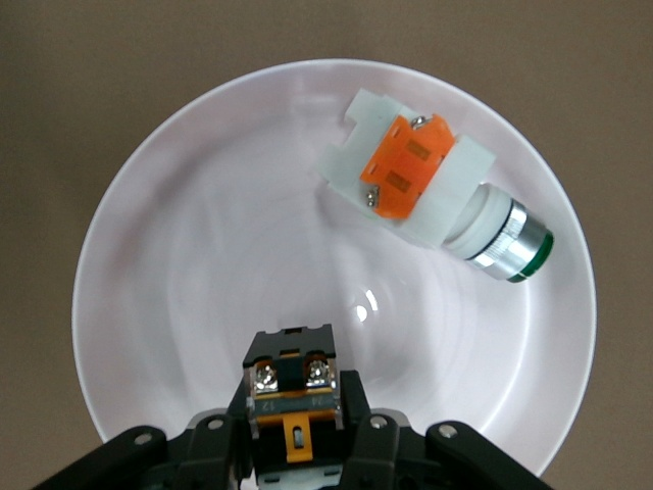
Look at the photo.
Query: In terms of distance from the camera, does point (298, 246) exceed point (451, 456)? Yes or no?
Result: Yes.
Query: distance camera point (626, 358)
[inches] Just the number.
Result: 6.4
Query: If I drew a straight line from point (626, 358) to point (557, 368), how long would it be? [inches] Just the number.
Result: 1.6
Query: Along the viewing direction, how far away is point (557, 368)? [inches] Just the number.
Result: 5.9
